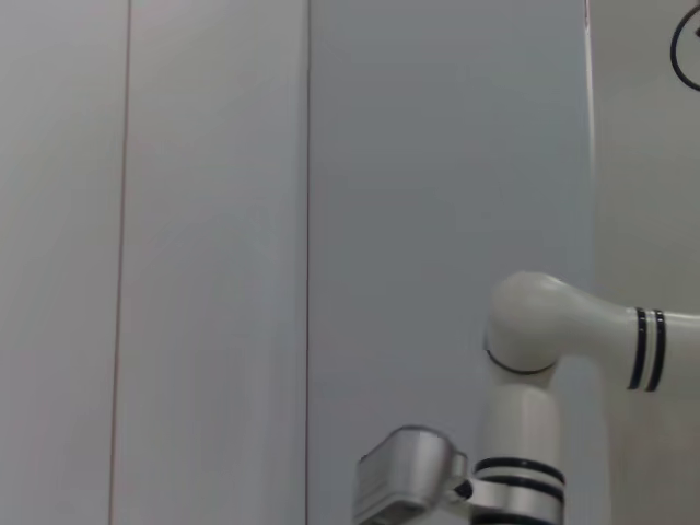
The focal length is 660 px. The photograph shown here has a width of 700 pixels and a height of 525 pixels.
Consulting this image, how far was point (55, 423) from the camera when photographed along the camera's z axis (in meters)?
0.518

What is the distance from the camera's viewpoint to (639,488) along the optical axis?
67.49 inches

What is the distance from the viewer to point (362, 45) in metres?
0.952

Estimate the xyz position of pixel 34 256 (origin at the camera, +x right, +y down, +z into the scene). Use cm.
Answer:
(-23.4, -0.7, 51.0)

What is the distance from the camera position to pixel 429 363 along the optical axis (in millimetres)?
860

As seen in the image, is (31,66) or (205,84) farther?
(205,84)

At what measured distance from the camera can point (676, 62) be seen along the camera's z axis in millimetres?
1760

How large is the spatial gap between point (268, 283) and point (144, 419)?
267mm

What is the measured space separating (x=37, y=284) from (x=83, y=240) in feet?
0.197

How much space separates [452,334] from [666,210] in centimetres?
114.8

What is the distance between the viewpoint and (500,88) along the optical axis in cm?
87.0

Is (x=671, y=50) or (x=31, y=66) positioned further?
(x=671, y=50)

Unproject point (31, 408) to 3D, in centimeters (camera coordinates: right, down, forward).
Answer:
(-23.1, 10.6, 49.9)

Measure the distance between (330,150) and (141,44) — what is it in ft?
1.176

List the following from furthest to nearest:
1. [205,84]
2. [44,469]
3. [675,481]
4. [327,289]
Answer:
1. [675,481]
2. [327,289]
3. [205,84]
4. [44,469]

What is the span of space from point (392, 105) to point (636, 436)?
124.8 cm

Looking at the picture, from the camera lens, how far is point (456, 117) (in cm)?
88.8

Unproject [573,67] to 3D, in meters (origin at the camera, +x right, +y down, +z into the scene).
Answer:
(0.288, -0.249, 0.841)

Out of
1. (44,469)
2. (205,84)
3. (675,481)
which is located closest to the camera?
(44,469)

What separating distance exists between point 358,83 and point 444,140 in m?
0.157

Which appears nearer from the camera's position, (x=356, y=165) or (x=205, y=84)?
(x=205, y=84)

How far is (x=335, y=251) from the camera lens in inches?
36.58

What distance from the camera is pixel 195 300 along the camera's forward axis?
2.278ft
